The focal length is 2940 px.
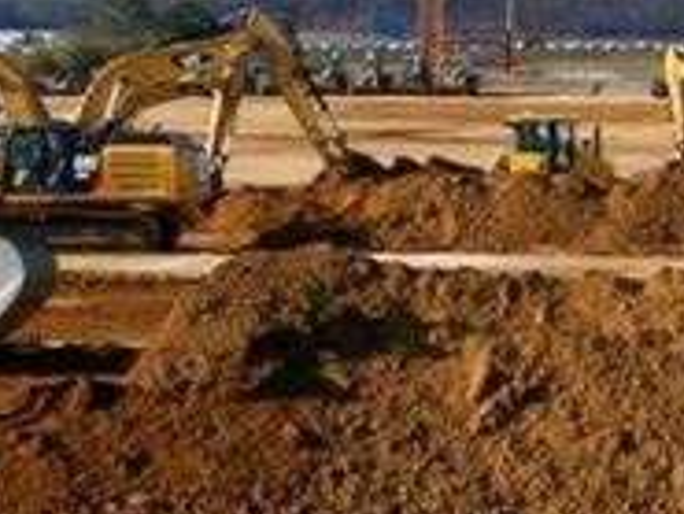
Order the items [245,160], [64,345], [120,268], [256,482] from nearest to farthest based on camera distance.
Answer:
[256,482] < [64,345] < [120,268] < [245,160]

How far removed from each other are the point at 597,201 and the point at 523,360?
23.3m

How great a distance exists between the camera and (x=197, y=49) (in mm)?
45297

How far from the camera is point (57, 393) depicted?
20552 mm

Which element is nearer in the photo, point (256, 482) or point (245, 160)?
point (256, 482)

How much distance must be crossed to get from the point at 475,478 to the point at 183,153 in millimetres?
24165

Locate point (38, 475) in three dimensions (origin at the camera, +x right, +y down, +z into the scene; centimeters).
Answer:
(-192, 138, 1882)

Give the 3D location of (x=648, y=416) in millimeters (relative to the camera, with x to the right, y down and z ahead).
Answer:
(1968, 1019, 18893)

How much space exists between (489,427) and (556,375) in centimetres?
63

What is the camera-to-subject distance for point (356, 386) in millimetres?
19565

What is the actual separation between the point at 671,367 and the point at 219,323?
315cm

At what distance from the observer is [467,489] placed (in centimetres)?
1843

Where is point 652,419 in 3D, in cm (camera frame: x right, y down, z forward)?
(199, 104, 1886)

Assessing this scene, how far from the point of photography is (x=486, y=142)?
7893 centimetres

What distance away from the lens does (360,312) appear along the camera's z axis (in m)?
20.2

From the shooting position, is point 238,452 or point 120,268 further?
point 120,268

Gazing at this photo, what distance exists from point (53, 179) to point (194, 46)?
4558 mm

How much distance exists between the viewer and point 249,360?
1980 cm

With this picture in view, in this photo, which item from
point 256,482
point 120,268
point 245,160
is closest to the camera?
point 256,482

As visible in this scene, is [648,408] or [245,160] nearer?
[648,408]

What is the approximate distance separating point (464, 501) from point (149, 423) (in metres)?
2.31

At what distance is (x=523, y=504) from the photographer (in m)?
18.3

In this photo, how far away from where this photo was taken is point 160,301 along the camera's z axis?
34.0 meters
